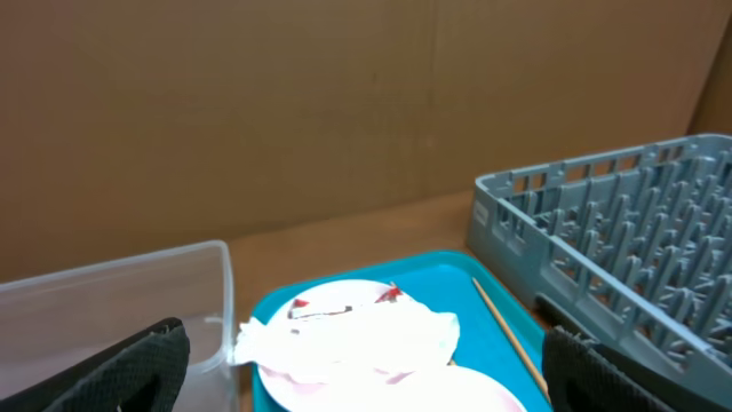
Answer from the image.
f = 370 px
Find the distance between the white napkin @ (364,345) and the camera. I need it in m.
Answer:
0.370 meters
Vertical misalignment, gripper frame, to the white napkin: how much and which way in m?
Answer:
0.214 meters down
